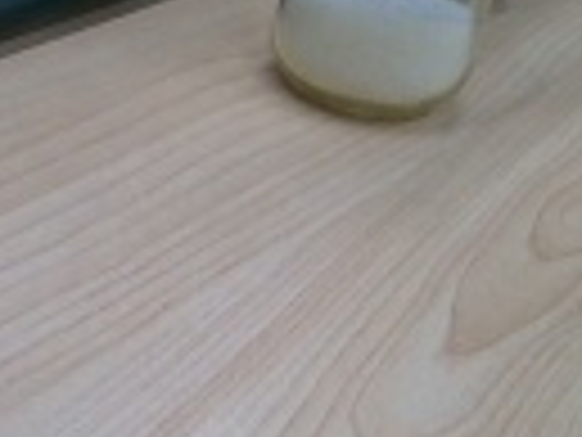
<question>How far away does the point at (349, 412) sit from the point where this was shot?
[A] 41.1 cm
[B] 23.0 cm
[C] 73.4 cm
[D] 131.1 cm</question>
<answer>B</answer>
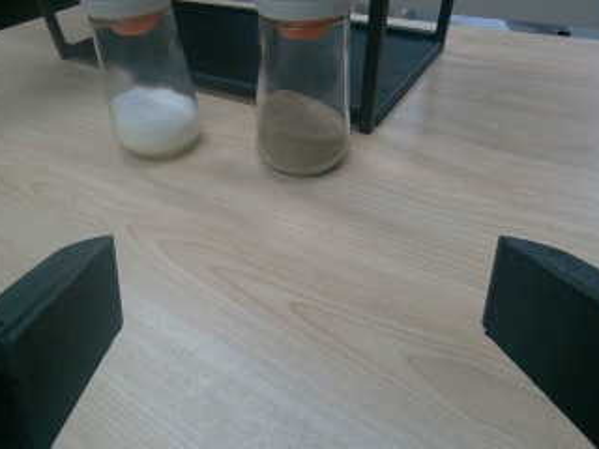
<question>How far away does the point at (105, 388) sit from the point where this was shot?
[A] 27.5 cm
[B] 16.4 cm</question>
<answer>B</answer>
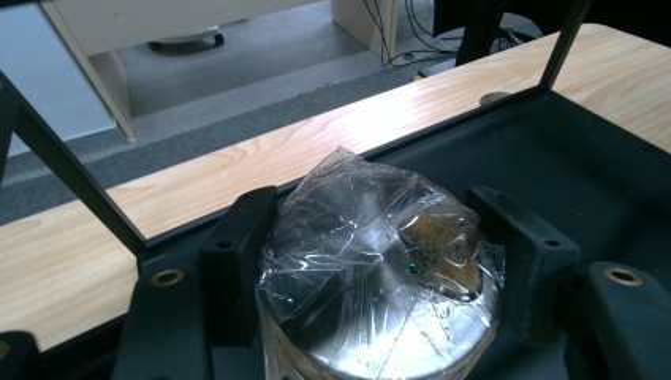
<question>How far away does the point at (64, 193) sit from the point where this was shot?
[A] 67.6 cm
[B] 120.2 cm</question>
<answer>B</answer>
